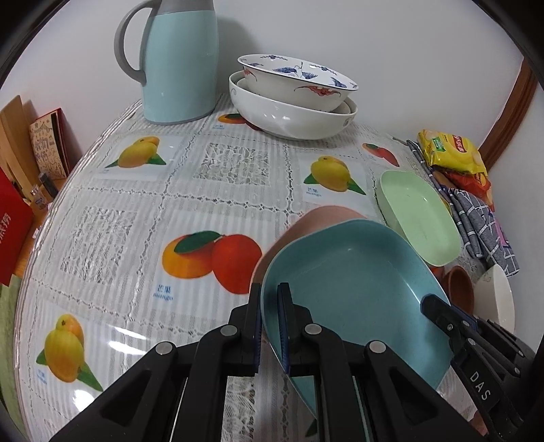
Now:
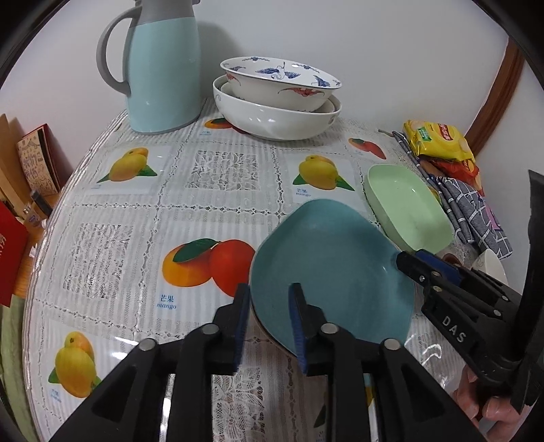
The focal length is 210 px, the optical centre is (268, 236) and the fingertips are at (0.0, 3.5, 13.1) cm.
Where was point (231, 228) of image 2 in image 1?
[237, 223]
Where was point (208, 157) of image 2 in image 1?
[219, 150]
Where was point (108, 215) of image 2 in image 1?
[113, 200]
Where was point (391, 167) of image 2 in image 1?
[403, 174]
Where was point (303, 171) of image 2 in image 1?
[315, 171]
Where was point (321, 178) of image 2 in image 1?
[333, 179]
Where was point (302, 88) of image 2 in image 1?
[318, 87]
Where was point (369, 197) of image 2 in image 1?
[380, 202]
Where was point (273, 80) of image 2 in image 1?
[290, 77]
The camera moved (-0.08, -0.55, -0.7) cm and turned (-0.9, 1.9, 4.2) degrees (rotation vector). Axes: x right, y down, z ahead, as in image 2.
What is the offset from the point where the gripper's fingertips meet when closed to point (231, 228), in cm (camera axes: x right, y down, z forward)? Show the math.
In image 1: (237, 223)
Lens distortion: small
Corrected for the turn = (237, 223) rotated by (0.9, -1.9, -4.2) degrees = (229, 222)
Parallax in y = 222 - 228 = -6 px, too small to triangulate
Estimated depth ≈ 19.1 cm
Right of the camera = (x - centre x) · depth / focal length = (231 - 268) · 19.1 / 210 = -3.4 cm
Down from the camera = (y - centre y) · depth / focal length = (228 - 236) · 19.1 / 210 = -0.7 cm
Offset = (right, down, depth) - fingertips = (-3.4, -0.7, 19.1) - (0.0, 3.5, 13.1) = (-3.4, -4.2, 6.0) cm
Would the fingertips close on that exact spot? no
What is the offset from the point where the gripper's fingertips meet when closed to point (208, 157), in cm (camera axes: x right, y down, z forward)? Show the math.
In image 1: (219, 150)
Lens distortion: small
Corrected for the turn = (219, 150) rotated by (0.9, -1.9, -4.2) degrees = (205, 149)
Parallax in y = 149 - 157 = -8 px, too small to triangulate
Estimated depth ≈ 23.8 cm
Right of the camera ≈ -7.4 cm
Down from the camera ≈ -9.8 cm
Offset = (right, down, depth) - fingertips = (-7.4, -9.8, 23.8) - (0.0, 3.5, 13.1) = (-7.4, -13.3, 10.7) cm
Would the fingertips close on that exact spot? no
